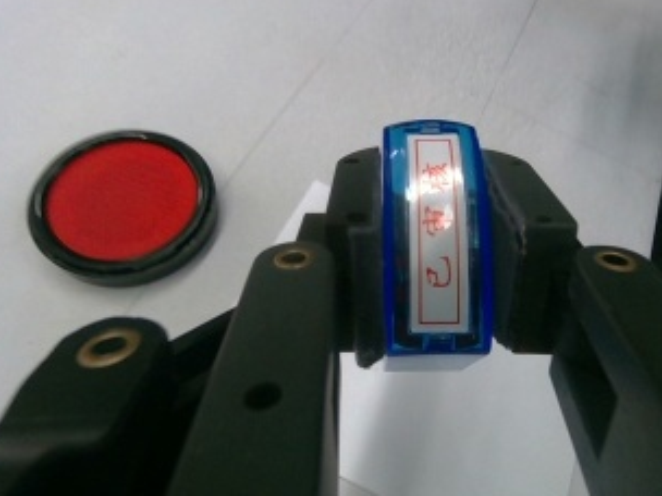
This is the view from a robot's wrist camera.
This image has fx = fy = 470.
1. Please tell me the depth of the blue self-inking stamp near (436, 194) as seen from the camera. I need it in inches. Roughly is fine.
The depth is 3 inches.
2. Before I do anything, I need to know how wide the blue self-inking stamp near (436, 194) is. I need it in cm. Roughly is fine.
I'd put it at 2 centimetres.
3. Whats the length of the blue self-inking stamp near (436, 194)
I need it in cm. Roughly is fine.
4 centimetres, roughly.
